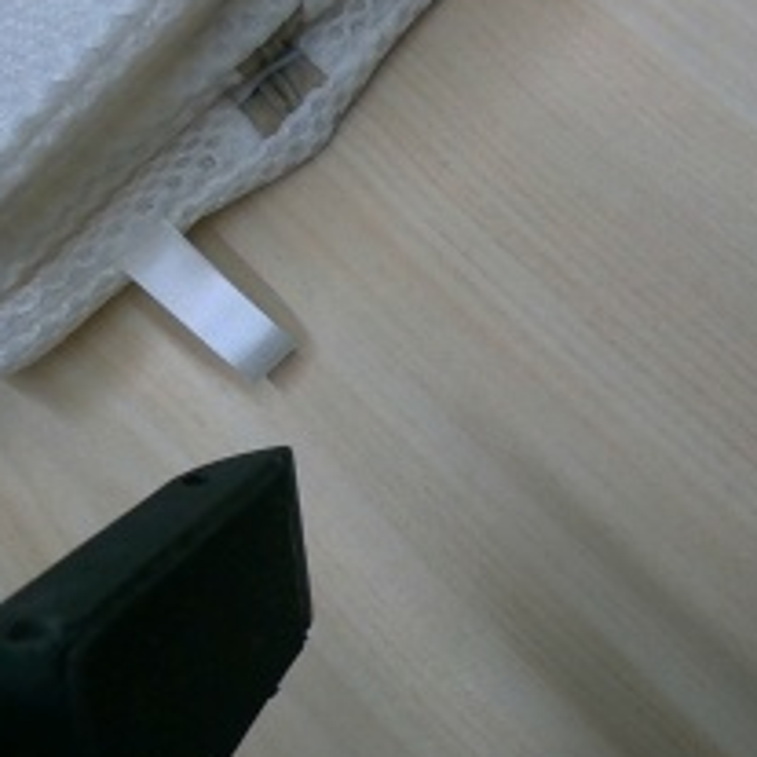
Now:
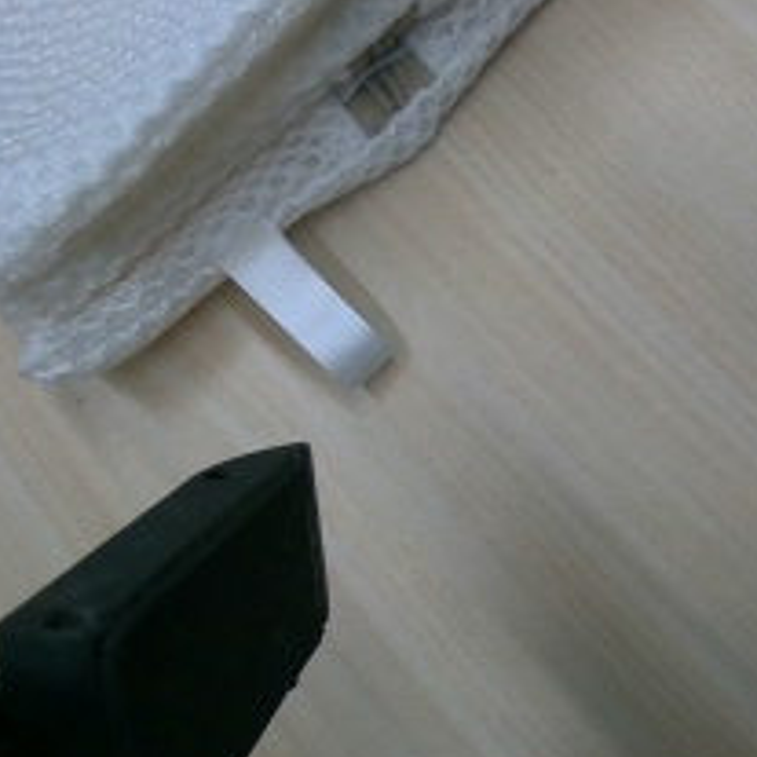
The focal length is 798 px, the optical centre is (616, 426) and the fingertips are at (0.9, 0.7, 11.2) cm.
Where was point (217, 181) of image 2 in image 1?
[115, 184]
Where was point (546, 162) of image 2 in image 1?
[440, 156]
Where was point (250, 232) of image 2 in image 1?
[149, 233]
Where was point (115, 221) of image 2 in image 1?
[9, 225]
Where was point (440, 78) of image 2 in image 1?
[331, 78]
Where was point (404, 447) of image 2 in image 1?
[310, 437]
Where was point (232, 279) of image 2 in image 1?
[134, 281]
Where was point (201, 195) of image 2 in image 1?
[99, 199]
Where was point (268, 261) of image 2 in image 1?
[170, 261]
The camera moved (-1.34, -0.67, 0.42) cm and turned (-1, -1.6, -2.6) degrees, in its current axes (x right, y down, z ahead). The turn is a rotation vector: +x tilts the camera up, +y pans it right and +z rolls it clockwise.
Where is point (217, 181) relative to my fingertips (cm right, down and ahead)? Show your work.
In image 1: (115, 184)
Lens distortion: small
With the camera's turn undone = (115, 184) rotated by (1, 1.6, 2.6) degrees = (154, 151)
Shift in x = 154 - 217 = -63 px
Pixels from centre = 154 - 616 = -462 px
Depth = (focal length * move right - pixels from centre * move ahead) / shift = (798 * (-1.34) - (-462) * 0.42) / (-63) = (-1069.32 - (-194.04)) / (-63) = -875.28 / (-63) = 13.9 cm
Right of the camera = (x - centre x) * depth / focal length = (217 - 616) * 13.9 / 798 = -7.0 cm
Down from the camera = (y - centre y) * depth / focal length = (181 - 426) * 13.9 / 798 = -4.3 cm
Offset = (right, down, depth) - fingertips = (-7.0, -4.3, 13.9) - (0.9, 0.7, 11.2) = (-7.9, -5.0, 2.7) cm
Would closing now pinch that exact spot? no
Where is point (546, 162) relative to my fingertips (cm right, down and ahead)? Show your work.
In image 1: (440, 156)
Lens distortion: small
With the camera's turn undone = (440, 156) rotated by (1, 1.6, 2.6) degrees = (475, 135)
Shift in x = 475 - 546 = -71 px
Pixels from centre = 475 - 616 = -141 px
Depth = (focal length * move right - pixels from centre * move ahead) / shift = (798 * (-1.34) - (-141) * 0.42) / (-71) = (-1069.32 - (-59.22)) / (-71) = -1010.1 / (-71) = 14.2 cm
Right of the camera = (x - centre x) * depth / focal length = (546 - 616) * 14.2 / 798 = -1.2 cm
Down from the camera = (y - centre y) * depth / focal length = (162 - 426) * 14.2 / 798 = -4.7 cm
Offset = (right, down, depth) - fingertips = (-1.2, -4.7, 14.2) - (0.9, 0.7, 11.2) = (-2.1, -5.4, 3.0) cm
Would closing now pinch that exact spot? no
